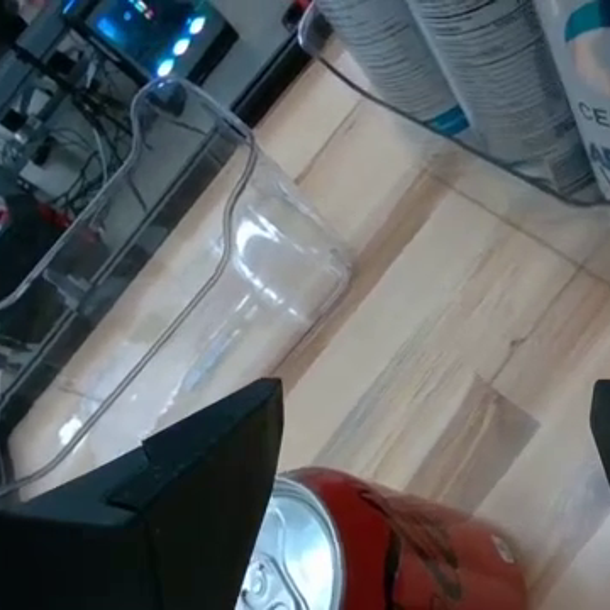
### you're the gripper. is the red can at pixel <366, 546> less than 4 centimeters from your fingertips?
nope

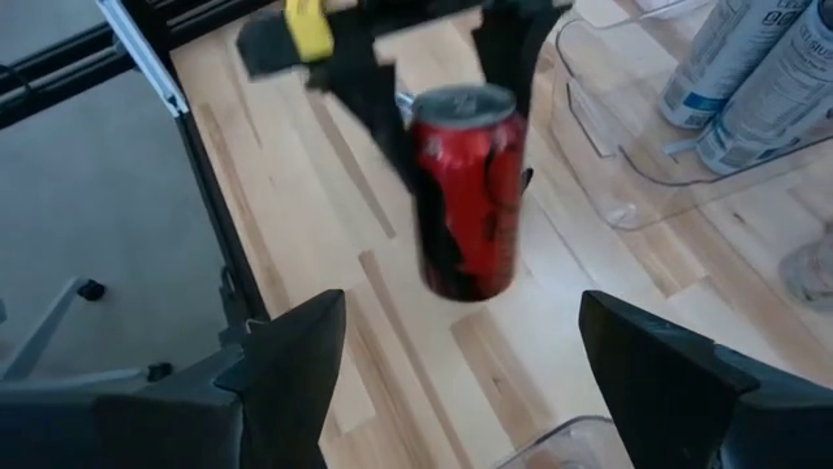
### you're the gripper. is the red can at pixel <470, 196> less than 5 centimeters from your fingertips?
nope

